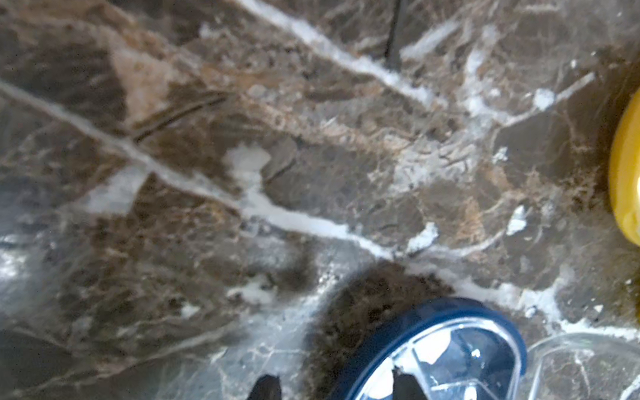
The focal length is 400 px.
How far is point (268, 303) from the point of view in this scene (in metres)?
0.113

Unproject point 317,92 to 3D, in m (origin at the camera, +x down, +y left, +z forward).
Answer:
(-0.026, 0.001, 0.100)

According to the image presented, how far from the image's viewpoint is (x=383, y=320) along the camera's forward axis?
13.0 centimetres

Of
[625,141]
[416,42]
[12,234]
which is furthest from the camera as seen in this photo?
[625,141]

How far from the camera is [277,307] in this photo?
11.4cm

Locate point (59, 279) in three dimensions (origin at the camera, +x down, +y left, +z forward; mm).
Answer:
(16, 57, 92)

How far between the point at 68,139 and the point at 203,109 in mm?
28

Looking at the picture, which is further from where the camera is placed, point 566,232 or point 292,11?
point 566,232

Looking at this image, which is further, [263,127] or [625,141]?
[625,141]

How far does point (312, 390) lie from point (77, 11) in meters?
0.111

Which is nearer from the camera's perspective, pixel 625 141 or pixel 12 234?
pixel 12 234

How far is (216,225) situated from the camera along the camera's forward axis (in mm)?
101

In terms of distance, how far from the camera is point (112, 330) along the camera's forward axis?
0.100 meters

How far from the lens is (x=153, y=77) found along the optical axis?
86 mm

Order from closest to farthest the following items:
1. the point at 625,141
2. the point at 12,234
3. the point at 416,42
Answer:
1. the point at 12,234
2. the point at 416,42
3. the point at 625,141

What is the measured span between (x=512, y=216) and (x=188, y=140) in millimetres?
109

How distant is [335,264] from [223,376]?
1.63 inches

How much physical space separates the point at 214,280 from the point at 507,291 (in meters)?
0.106

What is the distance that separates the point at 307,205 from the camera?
10.8 centimetres

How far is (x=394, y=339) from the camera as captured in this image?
11.6 centimetres

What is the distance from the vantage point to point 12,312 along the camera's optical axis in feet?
0.297

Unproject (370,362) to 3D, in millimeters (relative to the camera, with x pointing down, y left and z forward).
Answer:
(42, -14, 115)

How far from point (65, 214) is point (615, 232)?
193 millimetres
